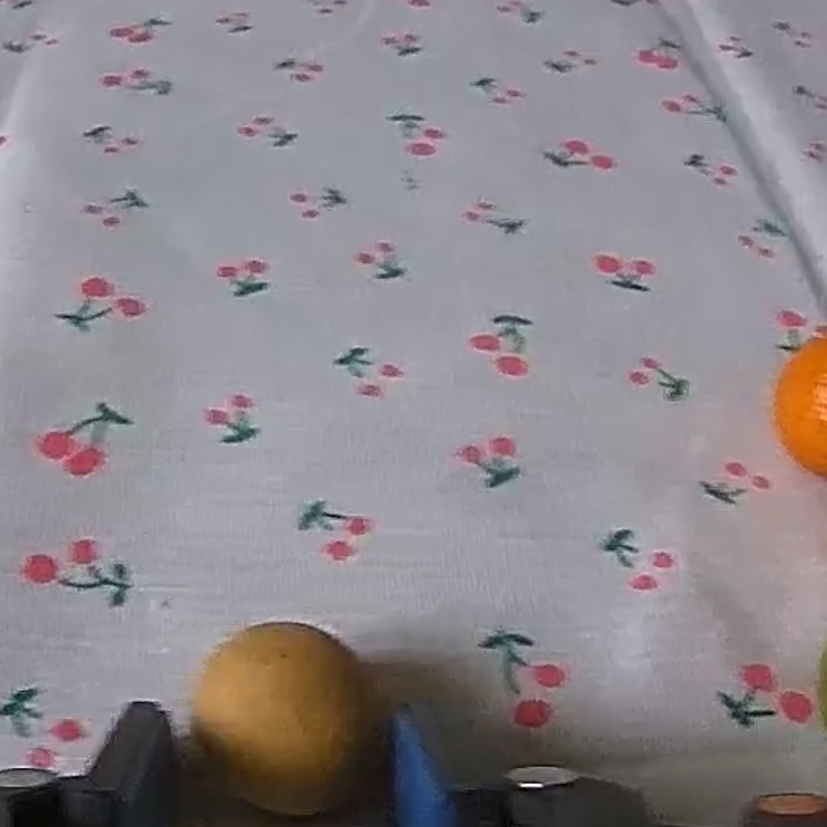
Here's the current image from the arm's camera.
Move the small tan fruit at (285,705), not the camera: which way, horizontally, gets it centred in the image?

Right

I'm curious, is the small tan fruit at (285,705) narrower than 1.2 cm? (Y/N)

N

